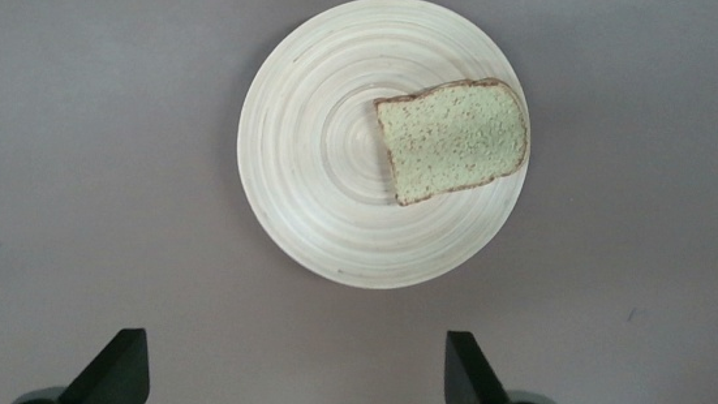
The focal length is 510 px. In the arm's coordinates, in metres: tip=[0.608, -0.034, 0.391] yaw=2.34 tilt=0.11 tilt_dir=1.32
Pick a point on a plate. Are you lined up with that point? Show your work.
Plate: pixel (317, 180)
Going straight down, the gripper lands at: (298, 164)
Offset right in the picture ≈ 0.020 m
Offset up in the picture ≈ -0.019 m
Picture right, in the arm's axes = (cos(yaw), sin(yaw)) = (cos(2.34), sin(2.34)) = (-0.696, 0.718)
Picture up, in the arm's axes = (-sin(yaw), cos(yaw)) = (-0.718, -0.696)
Move = offset right × picture right + offset up × picture up = 0.020 × (-0.696, 0.718) + (-0.019) × (-0.718, -0.696) = (0.000, 0.028) m
Target = tip + move = (0.608, -0.034) + (0.000, 0.028) = (0.608, -0.006) m
Distance to move = √(0.000² + 0.028²) = 0.028 m
Lined up (within 0.02 m)? 0.028 ≥ 0.02, so no
